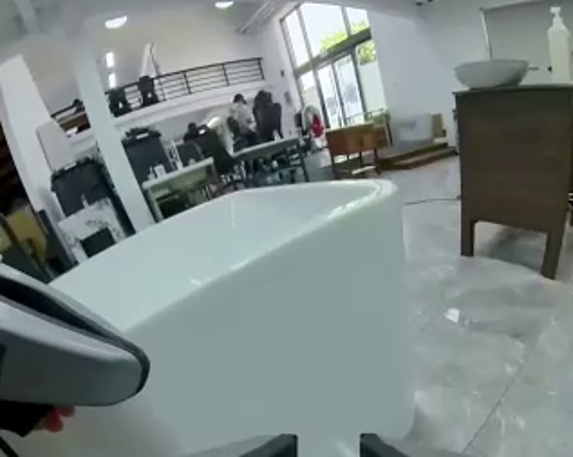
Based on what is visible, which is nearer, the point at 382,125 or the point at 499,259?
the point at 499,259

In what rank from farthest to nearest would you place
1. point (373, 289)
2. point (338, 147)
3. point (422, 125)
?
point (422, 125), point (338, 147), point (373, 289)

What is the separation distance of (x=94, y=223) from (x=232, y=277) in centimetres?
244.7

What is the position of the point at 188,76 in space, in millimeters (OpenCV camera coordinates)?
(-2790, -4370, 7687)

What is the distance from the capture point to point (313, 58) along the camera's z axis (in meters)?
7.182

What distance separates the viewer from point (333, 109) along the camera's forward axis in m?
7.295

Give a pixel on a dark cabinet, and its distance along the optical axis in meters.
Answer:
[526, 172], 0.835 meters

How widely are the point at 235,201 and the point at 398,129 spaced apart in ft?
19.416

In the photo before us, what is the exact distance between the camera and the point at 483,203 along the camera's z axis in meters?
1.031

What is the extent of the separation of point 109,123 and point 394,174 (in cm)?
345.2

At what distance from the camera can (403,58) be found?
514.3 cm

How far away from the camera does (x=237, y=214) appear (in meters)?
0.905

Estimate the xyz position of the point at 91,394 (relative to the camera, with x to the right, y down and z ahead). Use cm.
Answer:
(-8.7, 6.4, 9.2)

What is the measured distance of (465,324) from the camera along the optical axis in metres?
0.763

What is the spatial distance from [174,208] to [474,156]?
2.918 metres

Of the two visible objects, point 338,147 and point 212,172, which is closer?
point 212,172

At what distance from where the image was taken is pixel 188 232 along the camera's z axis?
0.879 m

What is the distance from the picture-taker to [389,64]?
5.453m
